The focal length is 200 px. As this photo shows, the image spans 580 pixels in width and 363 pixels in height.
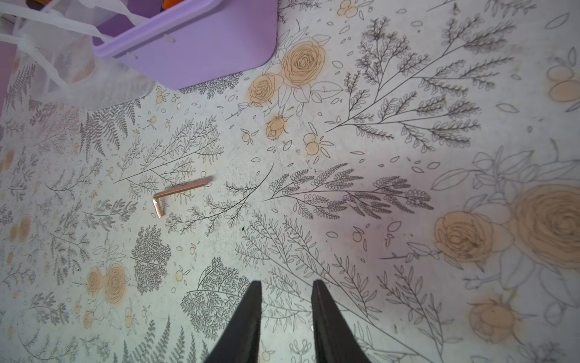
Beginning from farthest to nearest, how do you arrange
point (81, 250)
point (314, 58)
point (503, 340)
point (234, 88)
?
point (81, 250) → point (234, 88) → point (314, 58) → point (503, 340)

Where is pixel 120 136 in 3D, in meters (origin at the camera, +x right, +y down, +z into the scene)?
(-0.217, -0.049, 0.264)

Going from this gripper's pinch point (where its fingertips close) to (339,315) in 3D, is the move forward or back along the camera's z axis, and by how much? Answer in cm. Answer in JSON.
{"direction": "back", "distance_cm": 2.3}

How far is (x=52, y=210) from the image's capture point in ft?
1.00

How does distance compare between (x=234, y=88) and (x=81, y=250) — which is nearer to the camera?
(x=234, y=88)

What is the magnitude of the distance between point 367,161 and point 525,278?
3.74 inches

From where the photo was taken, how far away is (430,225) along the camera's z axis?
121mm

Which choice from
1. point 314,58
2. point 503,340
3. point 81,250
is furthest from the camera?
point 81,250

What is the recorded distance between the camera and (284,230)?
0.513ft

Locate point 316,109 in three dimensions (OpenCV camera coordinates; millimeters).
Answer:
(23, -50, 162)

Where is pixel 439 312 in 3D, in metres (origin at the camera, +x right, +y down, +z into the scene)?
(0.085, 0.071, 0.113)

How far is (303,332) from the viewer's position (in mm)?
139

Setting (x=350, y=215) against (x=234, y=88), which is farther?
(x=234, y=88)

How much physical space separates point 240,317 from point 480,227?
0.13 metres

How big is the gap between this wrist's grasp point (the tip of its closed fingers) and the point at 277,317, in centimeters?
7.0

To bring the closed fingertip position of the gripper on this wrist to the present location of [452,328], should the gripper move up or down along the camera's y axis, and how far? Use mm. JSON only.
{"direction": "down", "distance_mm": 27}

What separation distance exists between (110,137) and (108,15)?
0.17 meters

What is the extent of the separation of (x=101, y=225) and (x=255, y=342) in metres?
0.27

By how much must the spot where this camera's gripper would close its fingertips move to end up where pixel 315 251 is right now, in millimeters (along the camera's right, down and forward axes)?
(21, -1, 50)

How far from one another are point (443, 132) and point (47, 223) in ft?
1.63

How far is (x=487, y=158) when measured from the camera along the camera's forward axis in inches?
4.55

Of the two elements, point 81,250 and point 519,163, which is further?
point 81,250

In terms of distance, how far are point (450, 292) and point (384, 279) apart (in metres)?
0.03

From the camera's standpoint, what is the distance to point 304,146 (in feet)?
0.53

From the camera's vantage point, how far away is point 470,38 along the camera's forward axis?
0.420 feet

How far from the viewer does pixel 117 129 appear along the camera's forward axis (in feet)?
0.88

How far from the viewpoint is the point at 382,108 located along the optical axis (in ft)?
0.47
